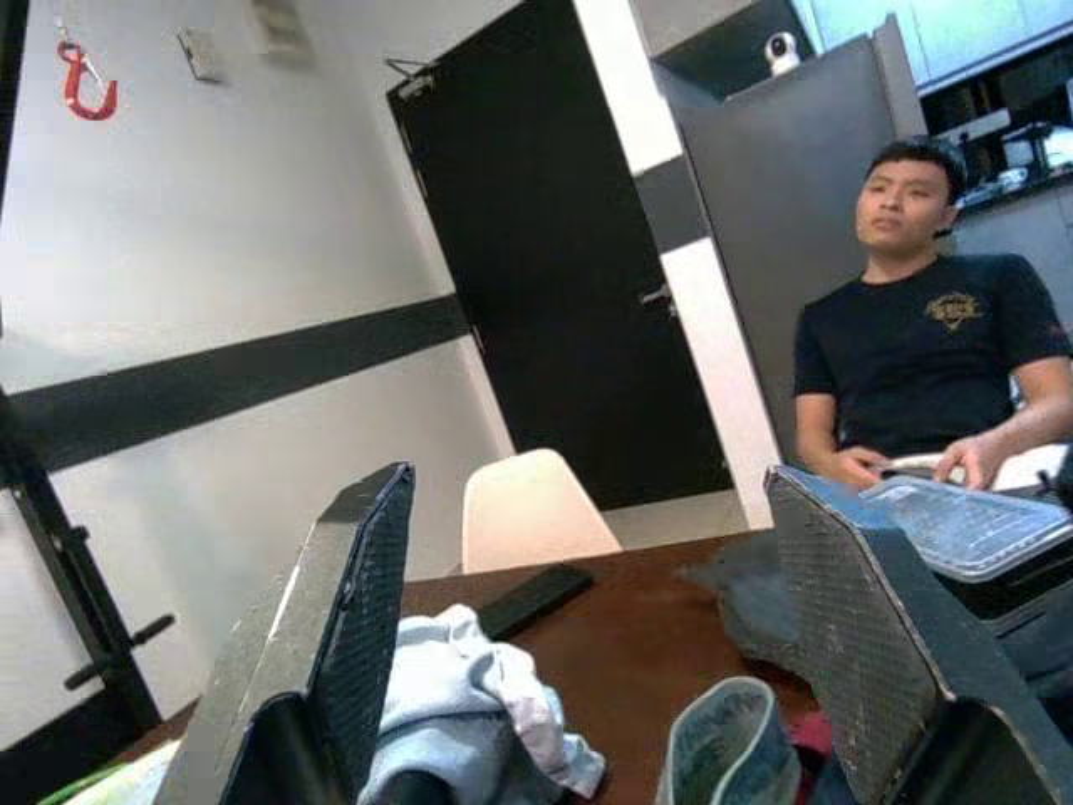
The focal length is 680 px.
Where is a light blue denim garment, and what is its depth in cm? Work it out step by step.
Pixel: (710, 770)
Edge pixels: (669, 741), (788, 741)
Size in the image = 788 - 669 = 119 px
Real size ~ 3.9 cm
Distance from the camera = focal length * real size / size in the image = 680 * 3.9 / 119 = 22.3 cm
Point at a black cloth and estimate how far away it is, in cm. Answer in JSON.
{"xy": [914, 356], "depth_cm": 115.7}
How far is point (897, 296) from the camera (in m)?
1.198
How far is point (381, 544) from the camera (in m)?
0.086
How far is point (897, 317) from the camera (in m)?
1.184
